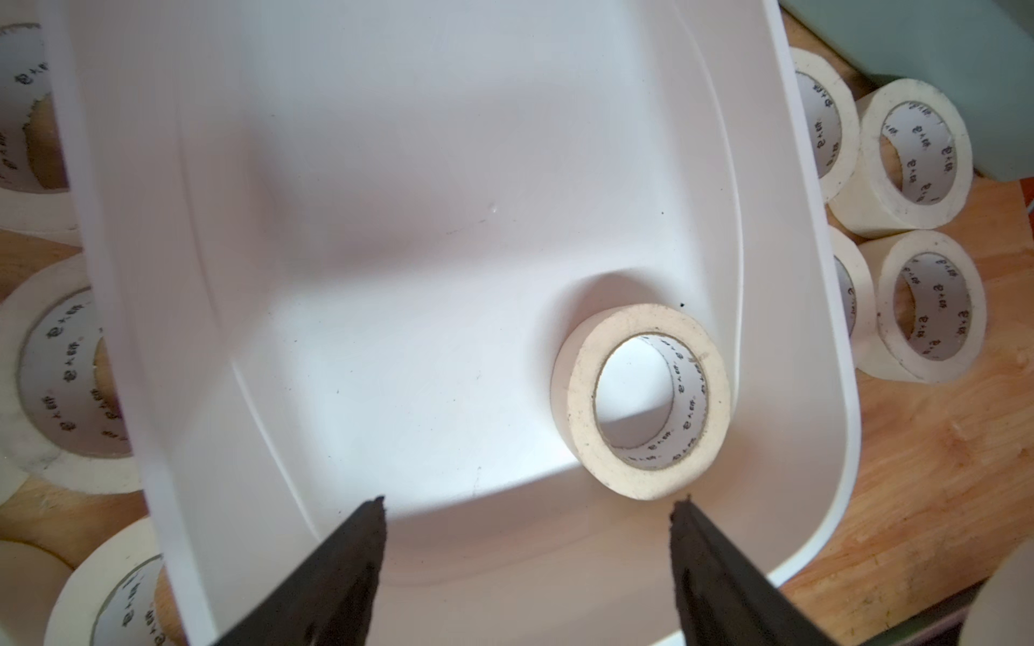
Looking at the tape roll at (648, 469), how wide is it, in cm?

About 11.4 cm.

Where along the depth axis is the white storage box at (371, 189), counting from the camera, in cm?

About 23.5 cm.

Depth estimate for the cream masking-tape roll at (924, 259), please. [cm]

About 29.8 cm.

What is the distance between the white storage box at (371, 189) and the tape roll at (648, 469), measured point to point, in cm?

About 24.1 cm.

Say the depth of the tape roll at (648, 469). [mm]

About 224 mm.

